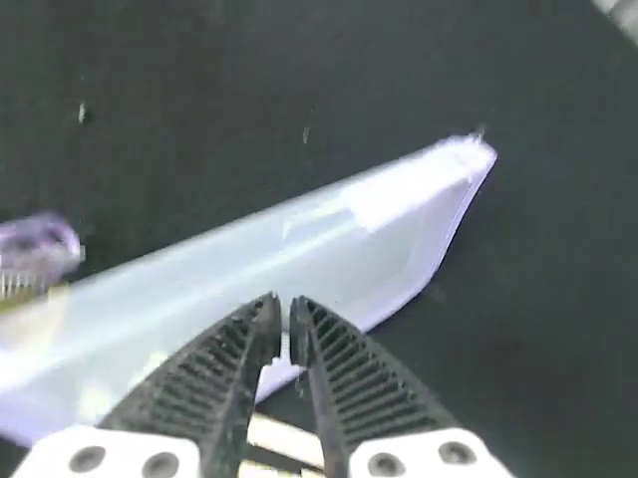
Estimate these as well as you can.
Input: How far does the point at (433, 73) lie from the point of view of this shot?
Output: The depth is 30.5 cm.
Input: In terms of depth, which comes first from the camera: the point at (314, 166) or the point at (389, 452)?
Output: The point at (389, 452) is the nearer one.
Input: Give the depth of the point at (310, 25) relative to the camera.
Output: Its depth is about 29.6 cm.
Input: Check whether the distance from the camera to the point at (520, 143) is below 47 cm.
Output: yes
